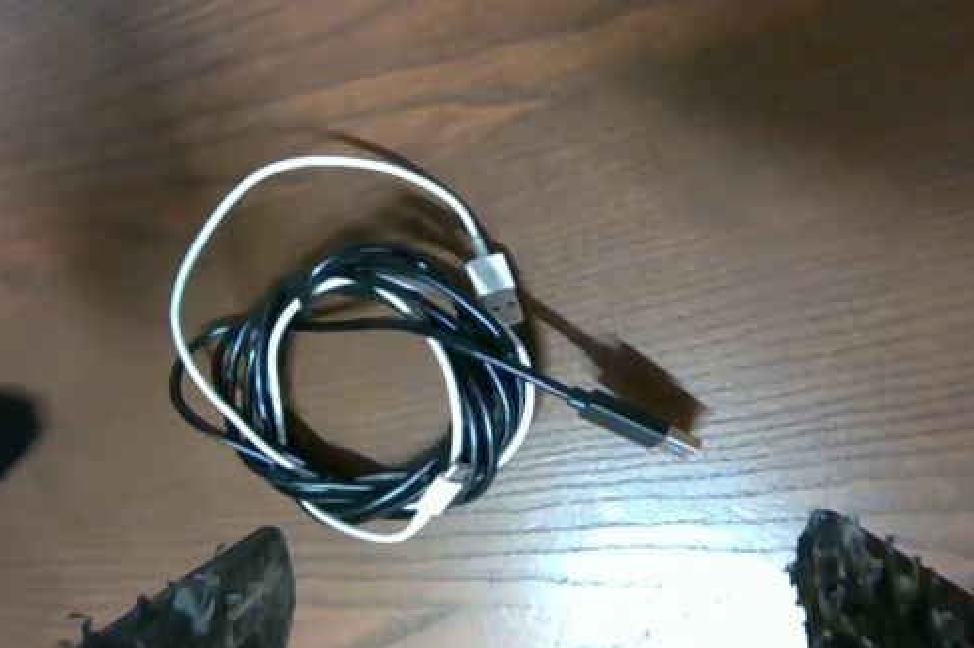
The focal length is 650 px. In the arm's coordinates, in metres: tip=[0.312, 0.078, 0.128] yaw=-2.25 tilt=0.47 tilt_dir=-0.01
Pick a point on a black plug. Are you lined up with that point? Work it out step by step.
Black plug: pixel (664, 426)
Where the gripper would land: (643, 438)
Error right in the image ≈ 0.007 m
Error up in the image ≈ 0.004 m
Image right, in the arm's axes = (cos(yaw), sin(yaw)) = (cos(-2.25), sin(-2.25)) = (-0.628, -0.778)
Image up, in the arm's axes = (-sin(yaw), cos(yaw)) = (0.778, -0.628)
Move = error right × image right + error up × image up = 0.007 × (-0.628, -0.778) + 0.004 × (0.778, -0.628) = (-0.001, -0.008) m
New position = tip + move = (0.312, 0.078) + (-0.001, -0.008) = (0.311, 0.070) m
Length of the move = √((-0.001)² + (-0.008)²) = 0.008 m
Lined up (within 0.02 m)? 0.008 < 0.02, so yes
